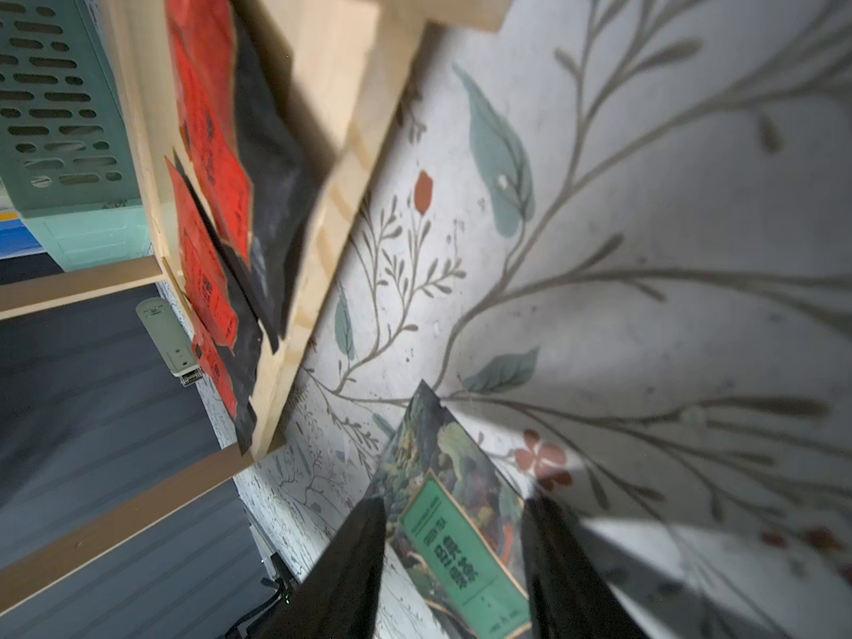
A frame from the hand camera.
Q1. If I want the fingers aimed exactly at the green label, how do I shift them without going forward? Use cm. A rough figure will do. Reply in plain English.
A1. Adjust 1cm to the right and 4cm down.

Q2. What's the z-distance of the green label from the camera? Use cm. A rough figure will do. Reply in plain English.
A2. 11cm, roughly.

